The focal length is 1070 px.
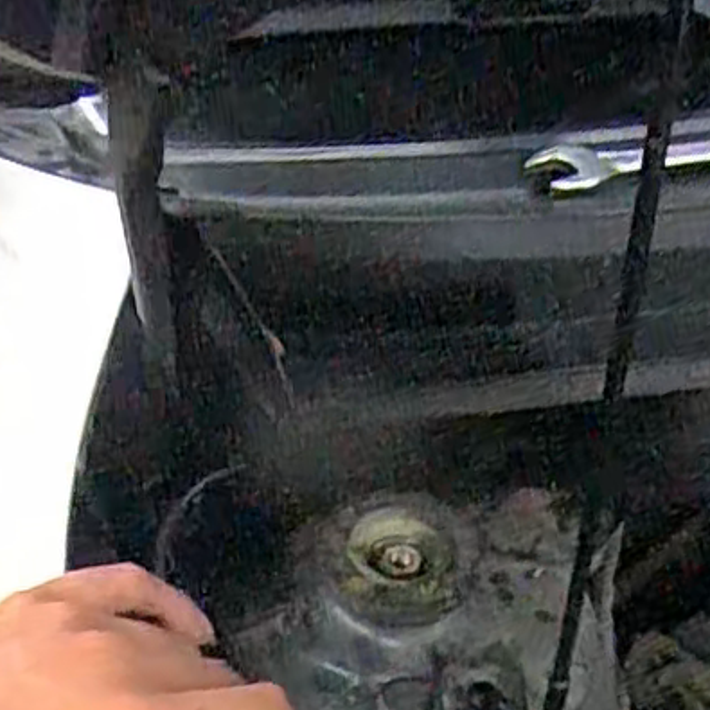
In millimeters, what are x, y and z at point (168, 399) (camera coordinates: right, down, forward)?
(-77, 19, 445)

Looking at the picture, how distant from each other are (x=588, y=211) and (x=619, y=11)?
0.325ft

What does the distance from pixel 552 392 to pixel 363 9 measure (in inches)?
7.00

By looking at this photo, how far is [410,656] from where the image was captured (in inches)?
17.38

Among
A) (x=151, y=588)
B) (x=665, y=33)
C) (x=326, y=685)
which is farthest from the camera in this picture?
(x=665, y=33)

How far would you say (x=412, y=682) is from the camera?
17.26 inches

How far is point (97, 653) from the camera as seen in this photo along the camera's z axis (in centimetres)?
30.7

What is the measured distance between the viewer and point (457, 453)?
0.475 m

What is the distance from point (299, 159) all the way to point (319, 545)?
167 millimetres

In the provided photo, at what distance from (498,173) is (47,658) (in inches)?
10.67

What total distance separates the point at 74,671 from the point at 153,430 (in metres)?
0.159

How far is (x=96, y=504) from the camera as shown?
0.460 meters

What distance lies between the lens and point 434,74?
50.6cm

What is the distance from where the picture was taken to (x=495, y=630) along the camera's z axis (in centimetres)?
45.9

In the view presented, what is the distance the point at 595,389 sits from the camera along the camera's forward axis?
0.465 meters

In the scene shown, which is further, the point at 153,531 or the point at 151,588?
the point at 153,531

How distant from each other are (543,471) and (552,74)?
7.31 inches

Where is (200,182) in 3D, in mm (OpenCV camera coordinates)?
(-66, -73, 469)

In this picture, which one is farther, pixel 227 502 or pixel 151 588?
pixel 227 502

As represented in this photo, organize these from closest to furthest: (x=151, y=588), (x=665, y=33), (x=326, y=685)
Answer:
(x=151, y=588), (x=326, y=685), (x=665, y=33)

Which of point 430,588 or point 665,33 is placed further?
point 665,33

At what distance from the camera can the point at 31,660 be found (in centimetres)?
31.0

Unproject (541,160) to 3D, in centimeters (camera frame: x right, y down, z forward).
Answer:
(7.9, -8.2, 45.7)
